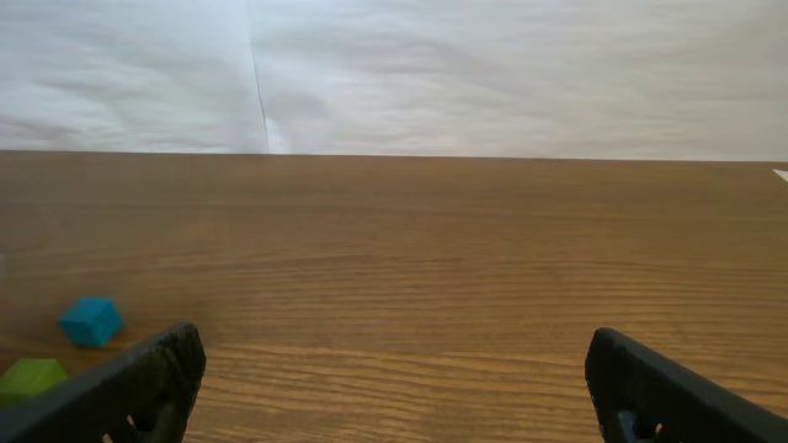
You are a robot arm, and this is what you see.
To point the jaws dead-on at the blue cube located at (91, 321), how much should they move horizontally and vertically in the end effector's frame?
Left: 23.7 centimeters, down: 13.9 centimeters
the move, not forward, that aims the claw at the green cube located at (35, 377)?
Left: 23.6 centimeters, down: 13.8 centimeters
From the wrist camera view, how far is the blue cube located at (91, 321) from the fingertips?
31.9 centimeters
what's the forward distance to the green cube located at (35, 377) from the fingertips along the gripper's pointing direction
10.7 centimeters
